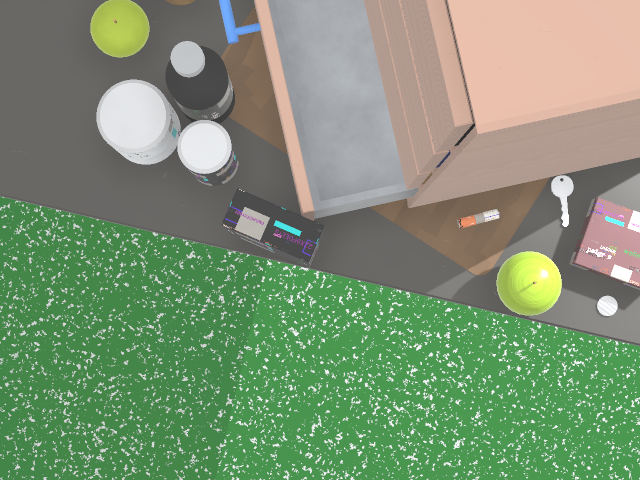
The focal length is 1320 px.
Can you measure the key at (x=562, y=193) to the bottle at (x=200, y=83) in m? No need to be exact. Format: JSON
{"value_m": 0.4}

Measure how far the coin at (x=607, y=305) and the can at (x=138, y=122) are from each other. [m] No need to be exact. Format: JSON
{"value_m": 0.5}

Tell me the distance from the viewpoint to the can at (x=138, y=122). [m] No need to be exact. Format: JSON
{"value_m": 1.3}

